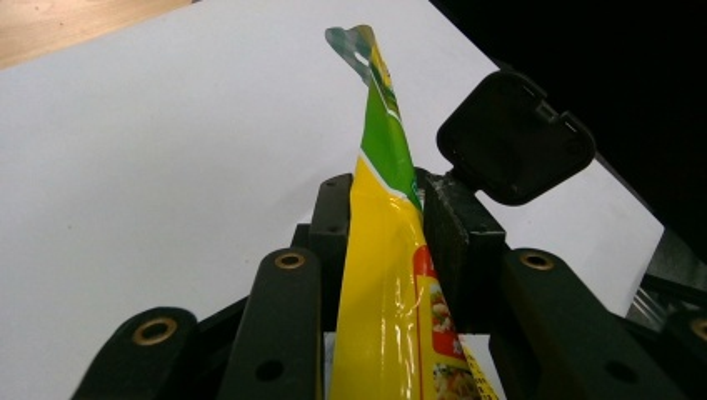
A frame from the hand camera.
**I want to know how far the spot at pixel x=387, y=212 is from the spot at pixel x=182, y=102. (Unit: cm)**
26.8

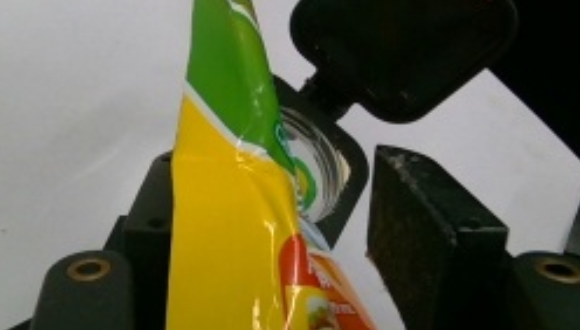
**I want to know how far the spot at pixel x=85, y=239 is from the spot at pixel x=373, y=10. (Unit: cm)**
16.8

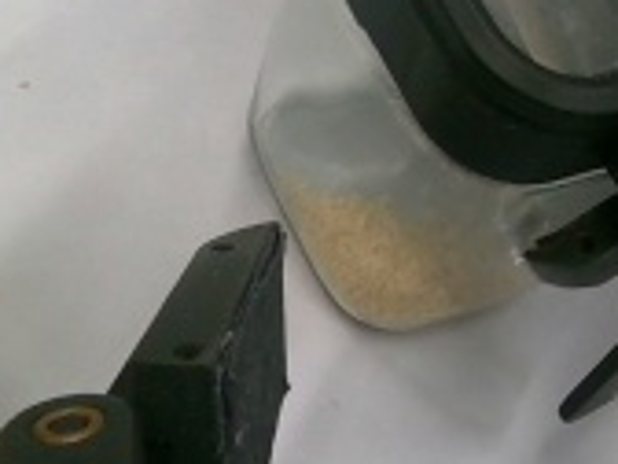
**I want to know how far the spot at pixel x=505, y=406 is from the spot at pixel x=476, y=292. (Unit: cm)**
3.0

